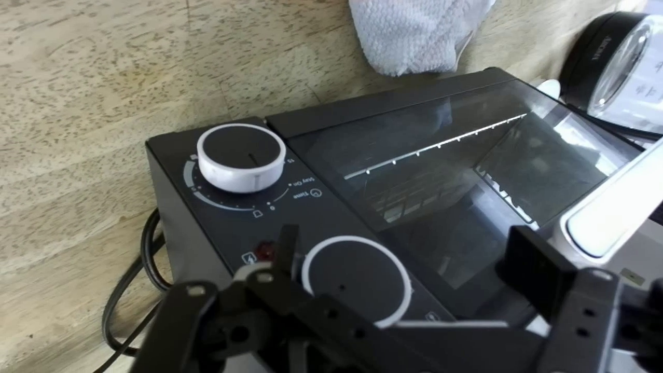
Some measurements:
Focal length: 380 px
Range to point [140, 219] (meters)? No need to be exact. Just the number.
0.25
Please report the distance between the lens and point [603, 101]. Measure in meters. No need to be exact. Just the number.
0.58
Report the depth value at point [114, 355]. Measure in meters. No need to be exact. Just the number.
0.28
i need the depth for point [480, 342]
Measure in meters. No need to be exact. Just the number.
0.09
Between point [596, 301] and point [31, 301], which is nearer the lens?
point [596, 301]
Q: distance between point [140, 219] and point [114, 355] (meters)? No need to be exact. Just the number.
0.11
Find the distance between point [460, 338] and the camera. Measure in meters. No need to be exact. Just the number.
0.09
